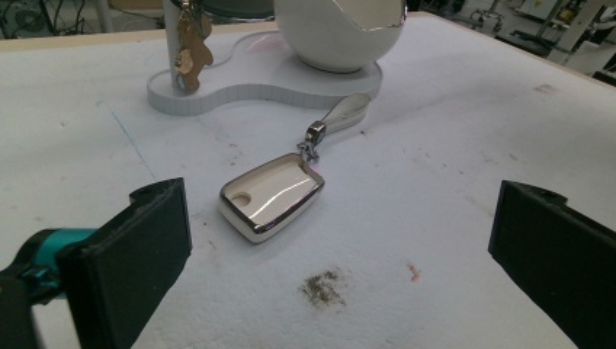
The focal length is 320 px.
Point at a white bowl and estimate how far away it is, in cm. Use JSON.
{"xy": [340, 32], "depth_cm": 28.4}
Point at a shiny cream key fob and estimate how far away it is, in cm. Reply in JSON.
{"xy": [270, 194], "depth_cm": 19.5}
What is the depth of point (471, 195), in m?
0.24
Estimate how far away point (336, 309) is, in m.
0.16
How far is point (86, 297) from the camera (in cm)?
5.4
